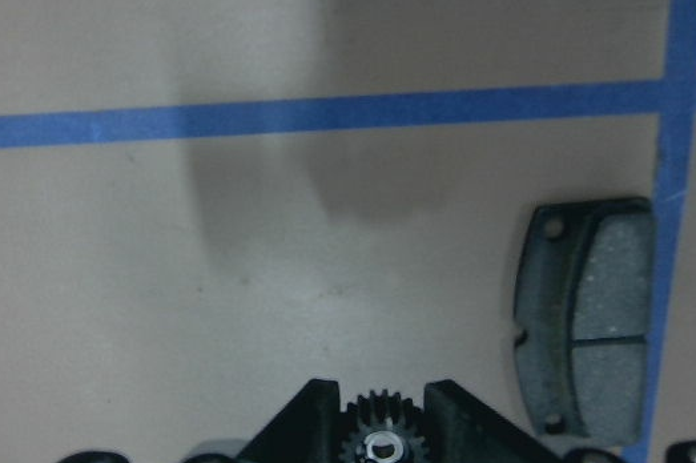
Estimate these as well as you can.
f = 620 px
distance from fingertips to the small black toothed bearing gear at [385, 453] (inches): 1
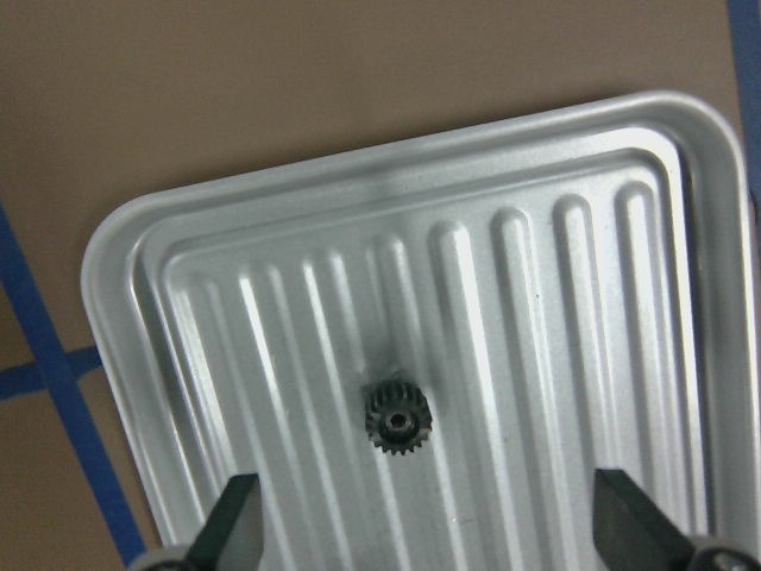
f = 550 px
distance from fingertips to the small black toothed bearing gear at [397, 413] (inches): 1
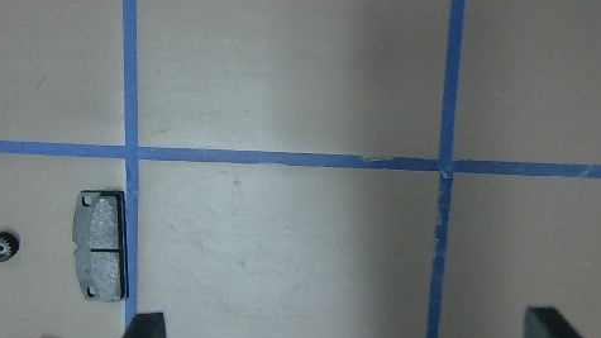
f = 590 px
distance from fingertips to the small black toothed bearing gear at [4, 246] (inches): 16
